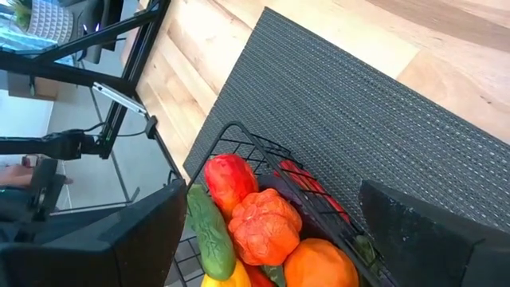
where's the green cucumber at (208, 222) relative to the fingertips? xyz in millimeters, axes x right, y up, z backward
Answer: (-58, -65, -169)
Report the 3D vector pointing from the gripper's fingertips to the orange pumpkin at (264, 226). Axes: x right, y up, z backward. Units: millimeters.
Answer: (2, -61, -146)
